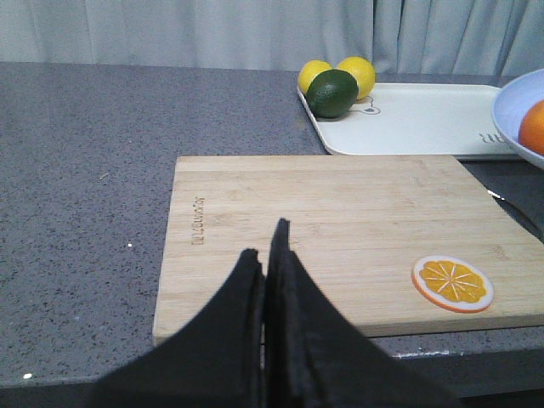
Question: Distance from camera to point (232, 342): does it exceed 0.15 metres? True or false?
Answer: false

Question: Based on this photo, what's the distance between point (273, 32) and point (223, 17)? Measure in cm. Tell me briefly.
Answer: Taking depth into account, point (273, 32) and point (223, 17) are 9.4 centimetres apart.

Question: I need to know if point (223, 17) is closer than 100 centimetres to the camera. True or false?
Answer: true

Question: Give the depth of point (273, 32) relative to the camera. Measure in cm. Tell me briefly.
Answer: The z-distance from the camera to point (273, 32) is 77.9 centimetres.

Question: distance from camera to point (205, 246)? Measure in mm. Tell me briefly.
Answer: The depth of point (205, 246) is 341 millimetres.

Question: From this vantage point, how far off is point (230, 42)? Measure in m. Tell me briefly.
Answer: Point (230, 42) appears at a camera distance of 0.782 metres.

